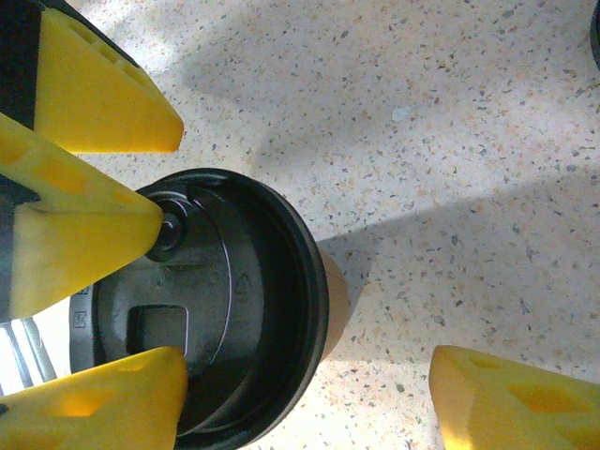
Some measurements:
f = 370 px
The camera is 18.6 centimetres above the work surface.
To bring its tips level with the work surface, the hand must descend 9.5 centimetres.
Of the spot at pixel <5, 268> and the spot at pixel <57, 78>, the spot at pixel <5, 268> is higher.
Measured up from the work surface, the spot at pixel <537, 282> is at 0.0 centimetres.
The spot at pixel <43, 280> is 13.1 centimetres above the work surface.
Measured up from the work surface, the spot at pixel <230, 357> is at 10.3 centimetres.
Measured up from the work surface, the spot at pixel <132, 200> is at 11.6 centimetres.
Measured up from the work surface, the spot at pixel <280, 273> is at 9.5 centimetres.
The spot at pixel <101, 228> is 12.5 centimetres above the work surface.
